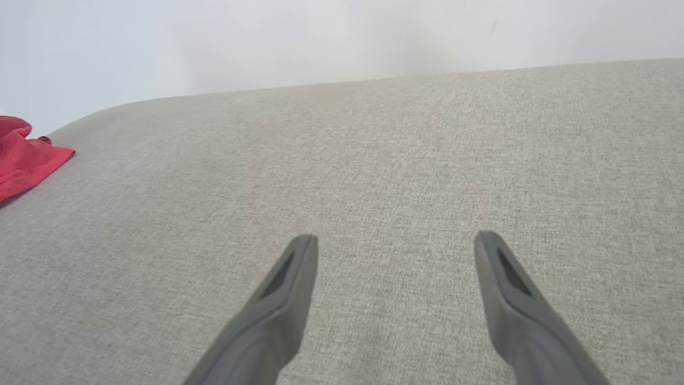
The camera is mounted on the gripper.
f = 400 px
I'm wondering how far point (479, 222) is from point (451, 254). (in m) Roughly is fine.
0.02 meters
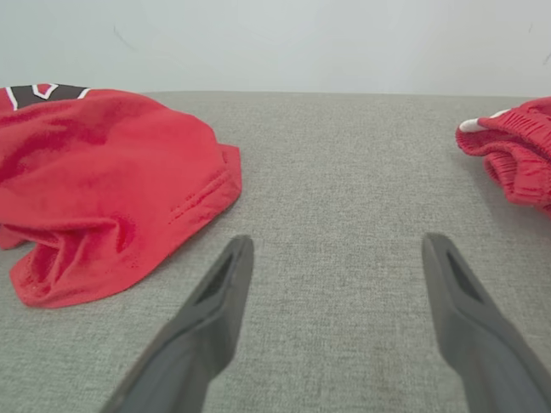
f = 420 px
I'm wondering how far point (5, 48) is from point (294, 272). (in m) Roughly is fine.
0.68 meters
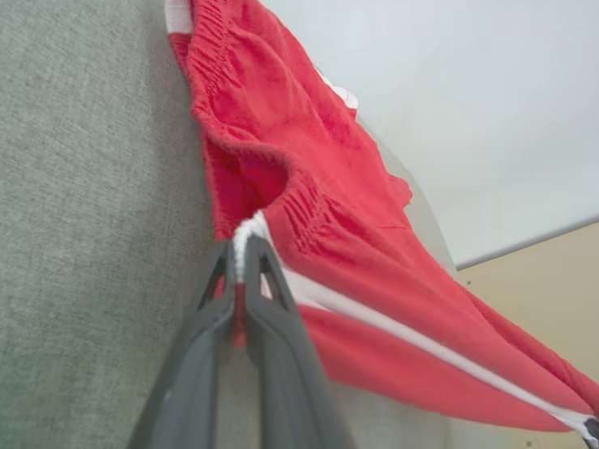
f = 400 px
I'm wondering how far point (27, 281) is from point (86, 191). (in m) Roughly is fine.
0.04 meters
